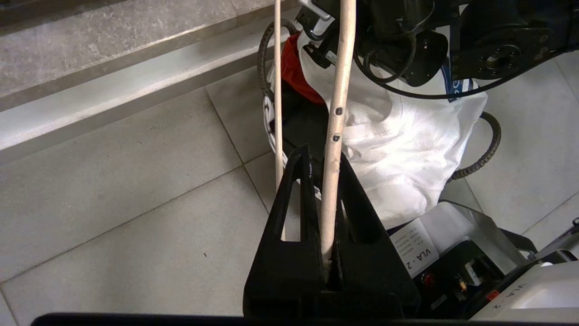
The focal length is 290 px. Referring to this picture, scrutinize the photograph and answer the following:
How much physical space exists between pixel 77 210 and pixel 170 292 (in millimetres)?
306

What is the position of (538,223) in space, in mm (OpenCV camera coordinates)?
(882, 201, 1020)

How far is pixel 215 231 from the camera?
783mm

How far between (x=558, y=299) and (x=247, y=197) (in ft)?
2.235

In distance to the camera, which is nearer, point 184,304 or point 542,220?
point 184,304

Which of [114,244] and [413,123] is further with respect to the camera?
[114,244]

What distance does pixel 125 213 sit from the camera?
74.1cm

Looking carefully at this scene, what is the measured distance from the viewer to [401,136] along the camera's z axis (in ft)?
1.512

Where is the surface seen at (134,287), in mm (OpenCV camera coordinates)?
(-383, 301, 727)

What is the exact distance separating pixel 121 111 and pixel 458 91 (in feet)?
2.417

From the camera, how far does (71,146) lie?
2.393ft

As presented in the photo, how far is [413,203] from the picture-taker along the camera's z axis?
0.503 m

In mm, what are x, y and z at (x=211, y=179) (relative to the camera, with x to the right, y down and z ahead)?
(-206, 35, 795)

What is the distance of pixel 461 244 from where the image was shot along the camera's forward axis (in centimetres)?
63.1

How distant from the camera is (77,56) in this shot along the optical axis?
0.497m

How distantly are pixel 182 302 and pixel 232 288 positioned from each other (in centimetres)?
12.9

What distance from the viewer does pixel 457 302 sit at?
22.95 inches

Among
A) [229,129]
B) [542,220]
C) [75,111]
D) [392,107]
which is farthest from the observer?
[542,220]

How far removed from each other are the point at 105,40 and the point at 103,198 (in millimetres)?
400

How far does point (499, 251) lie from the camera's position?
0.650m

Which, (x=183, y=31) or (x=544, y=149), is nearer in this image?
(x=183, y=31)

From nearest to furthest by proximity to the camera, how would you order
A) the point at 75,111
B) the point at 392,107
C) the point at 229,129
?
the point at 392,107, the point at 75,111, the point at 229,129

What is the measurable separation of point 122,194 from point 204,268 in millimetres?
282
